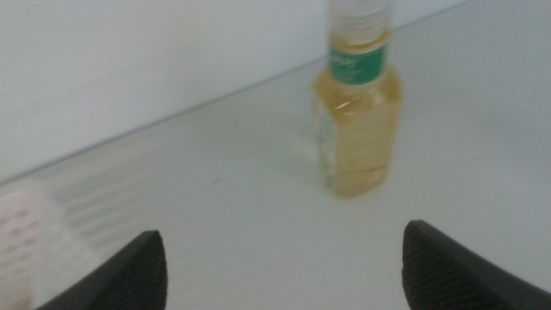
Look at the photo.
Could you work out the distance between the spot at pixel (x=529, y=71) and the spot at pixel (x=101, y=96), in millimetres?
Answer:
Just about 488 millimetres.
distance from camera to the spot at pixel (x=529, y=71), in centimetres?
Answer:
About 45 centimetres from the camera.
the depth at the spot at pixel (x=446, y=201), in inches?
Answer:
Approximately 15 inches.
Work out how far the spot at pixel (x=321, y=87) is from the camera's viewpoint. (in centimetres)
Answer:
I'd estimate 29 centimetres.
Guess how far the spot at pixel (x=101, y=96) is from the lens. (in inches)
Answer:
17 inches from the camera.
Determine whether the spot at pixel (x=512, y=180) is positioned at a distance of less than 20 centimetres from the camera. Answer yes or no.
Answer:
no
